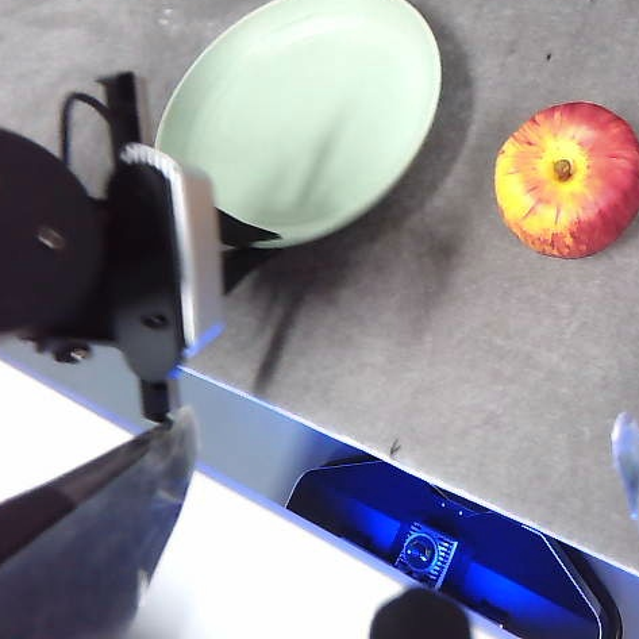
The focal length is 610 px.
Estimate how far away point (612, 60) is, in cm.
35.1
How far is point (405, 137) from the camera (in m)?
0.381
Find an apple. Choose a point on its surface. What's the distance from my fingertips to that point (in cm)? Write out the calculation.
Where the fingertips would meet: pixel (410, 430), depth: about 13.4 cm
Apple: pixel (572, 181), depth: about 27.6 cm
Ahead = object depth - fingertip depth = 27.6 - 13.4 = 14.2 cm
Right of the fingertips: about 7.3 cm
Down from the fingertips: about -8.5 cm
Total distance = sqrt(ahead^2 + right^2 + down^2) = sqrt(14.2^2 + 7.3^2 + (-8.5)^2) = 18.1 cm
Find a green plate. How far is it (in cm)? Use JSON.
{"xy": [305, 107], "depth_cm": 42.0}
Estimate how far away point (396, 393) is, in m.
0.341
